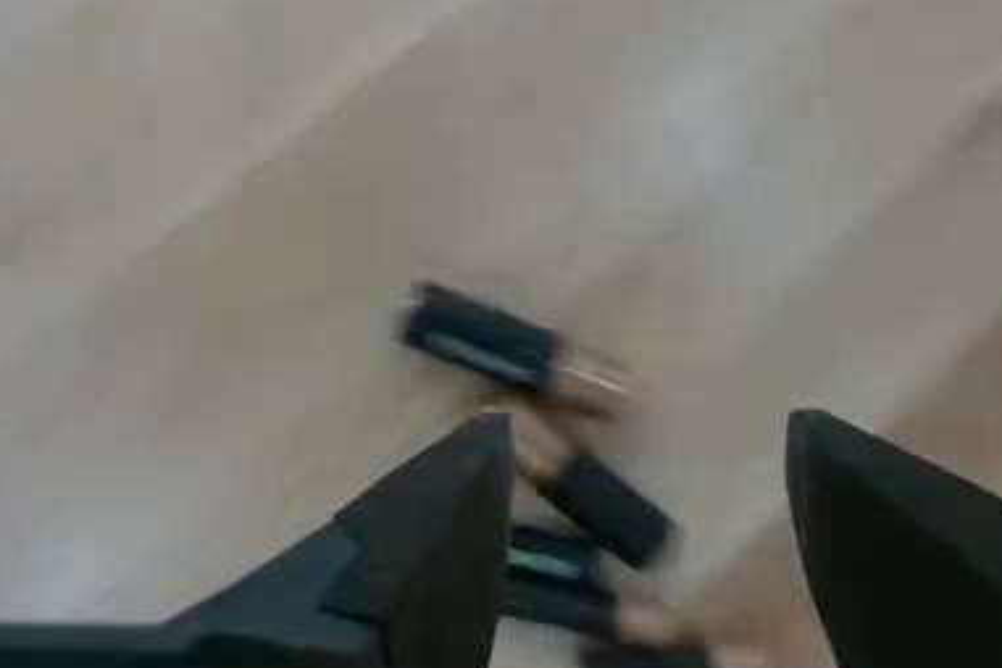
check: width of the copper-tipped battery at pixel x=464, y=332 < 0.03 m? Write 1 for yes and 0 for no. 1
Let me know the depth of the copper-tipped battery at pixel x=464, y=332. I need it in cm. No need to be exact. 17 cm
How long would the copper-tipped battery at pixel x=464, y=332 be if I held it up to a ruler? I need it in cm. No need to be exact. 5 cm
